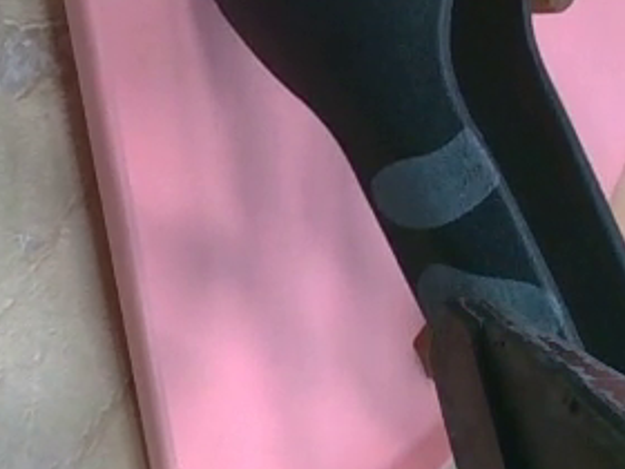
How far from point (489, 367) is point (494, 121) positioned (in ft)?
0.166

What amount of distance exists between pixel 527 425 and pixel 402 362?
0.155 metres

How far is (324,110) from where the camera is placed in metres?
0.163

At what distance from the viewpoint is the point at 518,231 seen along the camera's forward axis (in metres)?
0.160

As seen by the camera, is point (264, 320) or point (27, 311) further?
point (264, 320)

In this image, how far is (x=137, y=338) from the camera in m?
0.184

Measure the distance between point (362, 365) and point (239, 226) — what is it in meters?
0.075

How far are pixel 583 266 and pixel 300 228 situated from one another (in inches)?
2.88

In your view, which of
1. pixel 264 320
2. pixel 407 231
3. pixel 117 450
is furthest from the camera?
pixel 264 320

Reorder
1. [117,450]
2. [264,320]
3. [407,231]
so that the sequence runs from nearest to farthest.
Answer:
[407,231] < [117,450] < [264,320]

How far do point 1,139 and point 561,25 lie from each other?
192mm

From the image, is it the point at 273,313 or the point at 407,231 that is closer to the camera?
the point at 407,231

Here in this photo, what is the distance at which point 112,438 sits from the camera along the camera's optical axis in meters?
0.203

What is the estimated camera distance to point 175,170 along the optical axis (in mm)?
188

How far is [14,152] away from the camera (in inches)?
6.30

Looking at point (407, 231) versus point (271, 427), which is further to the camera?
point (271, 427)

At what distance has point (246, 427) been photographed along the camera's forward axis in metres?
0.235

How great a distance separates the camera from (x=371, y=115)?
15.6 cm

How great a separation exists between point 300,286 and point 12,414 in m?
0.079

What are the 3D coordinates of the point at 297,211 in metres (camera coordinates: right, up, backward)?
(-0.004, 0.006, -0.222)

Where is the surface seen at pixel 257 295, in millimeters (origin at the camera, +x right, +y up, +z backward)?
(-13, -14, -222)

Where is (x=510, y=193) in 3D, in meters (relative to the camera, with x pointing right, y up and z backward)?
(0.035, 0.008, -0.175)

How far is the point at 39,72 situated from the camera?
6.24 inches
